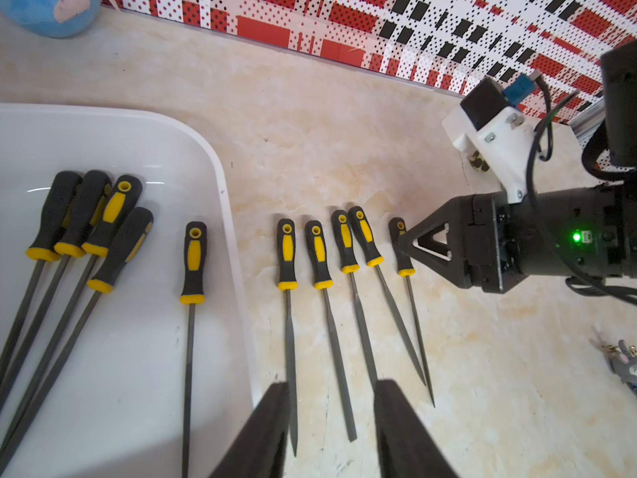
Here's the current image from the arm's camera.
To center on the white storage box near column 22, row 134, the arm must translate left.
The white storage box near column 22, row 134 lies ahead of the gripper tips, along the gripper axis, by 11.8 centimetres.
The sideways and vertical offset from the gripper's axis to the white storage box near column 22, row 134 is 19.3 centimetres to the left and 6.6 centimetres up.
